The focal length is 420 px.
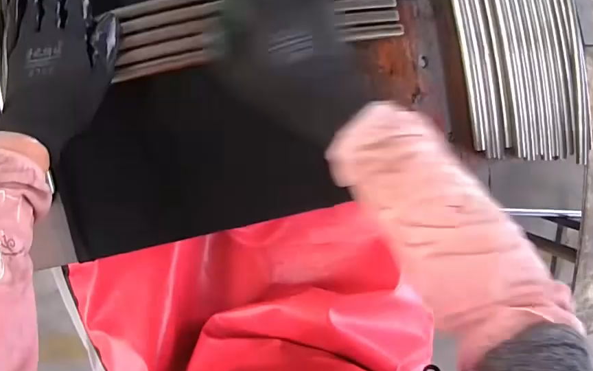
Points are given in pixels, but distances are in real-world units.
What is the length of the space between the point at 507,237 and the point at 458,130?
0.166 metres

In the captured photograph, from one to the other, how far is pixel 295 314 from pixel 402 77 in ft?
0.887

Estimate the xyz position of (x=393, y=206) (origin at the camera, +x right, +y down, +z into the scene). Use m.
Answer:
(0.073, 0.015, 0.311)

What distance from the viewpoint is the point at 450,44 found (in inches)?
16.09

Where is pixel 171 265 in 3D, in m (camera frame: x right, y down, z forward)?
(-0.144, 0.092, 0.464)

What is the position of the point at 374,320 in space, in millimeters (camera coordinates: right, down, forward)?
(84, 142, 429)

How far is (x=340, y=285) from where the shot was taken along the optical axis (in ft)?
1.665

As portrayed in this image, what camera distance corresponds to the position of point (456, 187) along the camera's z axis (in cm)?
30.1

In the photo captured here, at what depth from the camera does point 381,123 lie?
12.39 inches

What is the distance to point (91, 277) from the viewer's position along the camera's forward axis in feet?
1.442

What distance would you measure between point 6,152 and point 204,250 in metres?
0.292

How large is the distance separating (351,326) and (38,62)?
0.396 meters

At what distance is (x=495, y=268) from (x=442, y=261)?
4.3 cm

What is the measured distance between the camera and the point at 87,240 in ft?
1.192

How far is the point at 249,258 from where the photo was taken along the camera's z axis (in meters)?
0.528

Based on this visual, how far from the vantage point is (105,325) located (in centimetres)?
42.0

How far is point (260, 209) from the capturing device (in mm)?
366

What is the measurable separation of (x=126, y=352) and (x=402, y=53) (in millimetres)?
427
